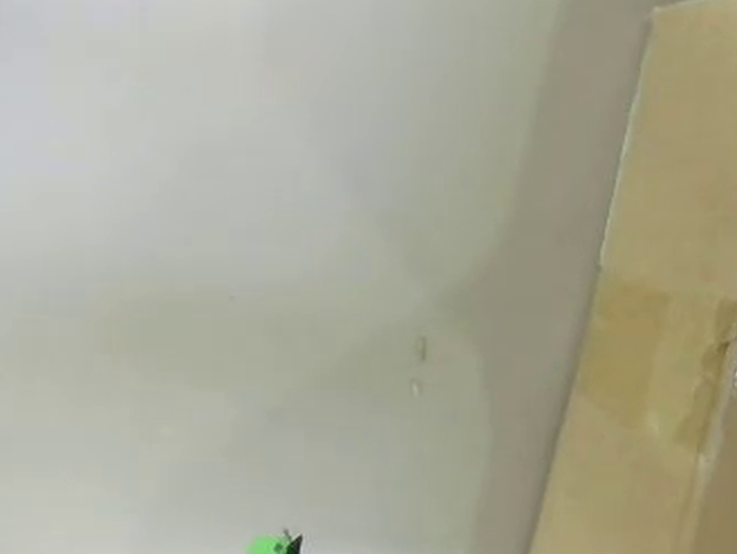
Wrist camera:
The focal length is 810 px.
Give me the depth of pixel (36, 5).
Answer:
The z-distance from the camera to pixel (36, 5) is 25.9 cm.
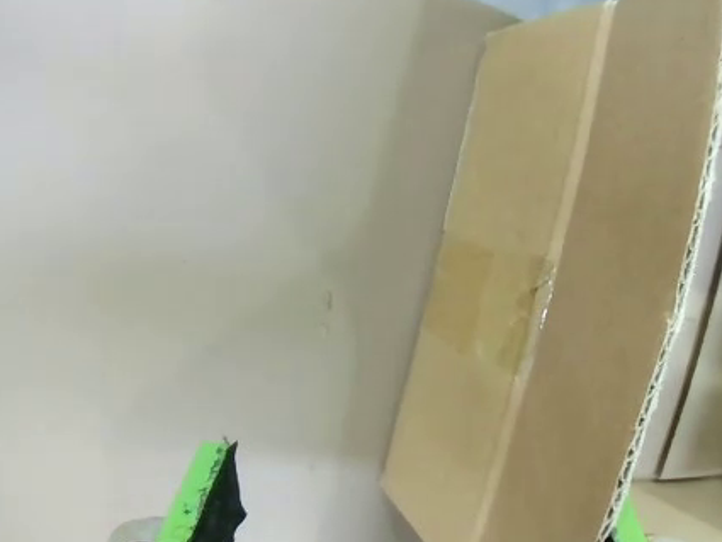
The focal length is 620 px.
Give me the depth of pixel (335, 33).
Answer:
The z-distance from the camera to pixel (335, 33) is 28.4 cm.
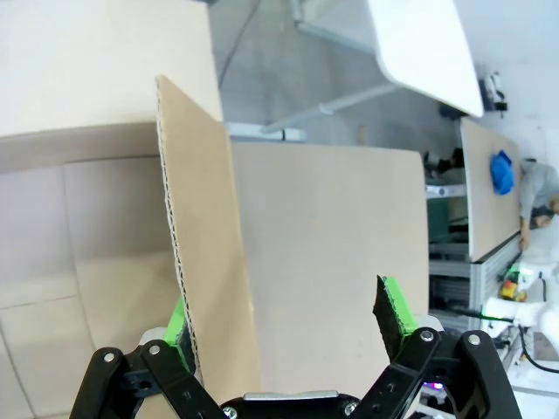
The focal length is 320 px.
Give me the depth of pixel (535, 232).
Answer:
The z-distance from the camera to pixel (535, 232) is 195.2 cm.
